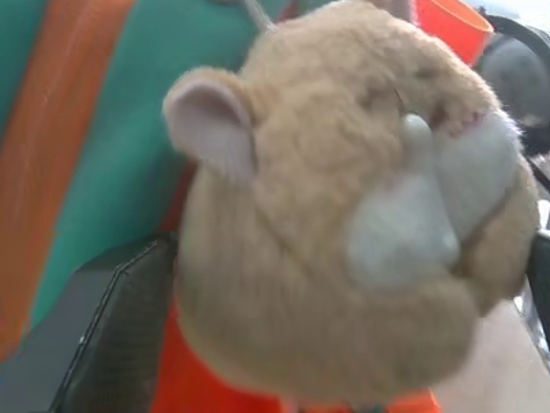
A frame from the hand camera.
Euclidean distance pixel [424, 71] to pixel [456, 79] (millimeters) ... 6
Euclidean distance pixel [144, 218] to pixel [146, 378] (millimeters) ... 28
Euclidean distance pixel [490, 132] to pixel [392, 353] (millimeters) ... 43
